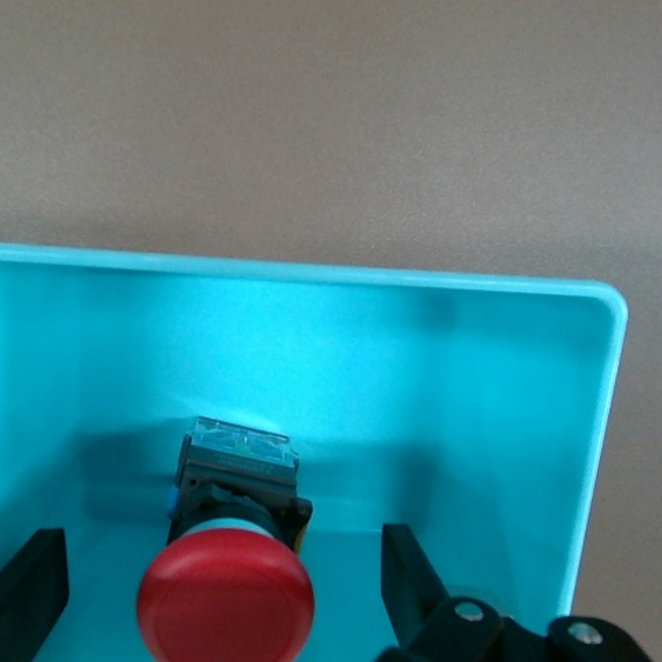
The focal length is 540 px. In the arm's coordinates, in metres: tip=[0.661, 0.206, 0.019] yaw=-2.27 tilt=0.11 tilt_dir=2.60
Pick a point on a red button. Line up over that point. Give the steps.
Red button: pixel (226, 593)
Going straight down, the gripper lands at: (227, 539)
Gap right in the image ≈ 0.002 m
Gap up in the image ≈ 0.016 m (measured in the arm's xy plane; from this camera angle, the point appears below the landing spot)
Image right, in the arm's axes = (cos(yaw), sin(yaw)) = (cos(-2.27), sin(-2.27)) = (-0.644, -0.765)
Image up, in the arm's axes = (-sin(yaw), cos(yaw)) = (0.765, -0.644)
Move = gap right · image right + gap up · image up = 0.002 · (-0.644, -0.765) + 0.016 · (0.765, -0.644) = (0.011, -0.012) m
New position = tip + move = (0.661, 0.206) + (0.011, -0.012) = (0.672, 0.194) m
Length of the move = √(0.011² + (-0.012)²) = 0.016 m
Already lined up (within 0.02 m)? 0.016 < 0.02, so yes
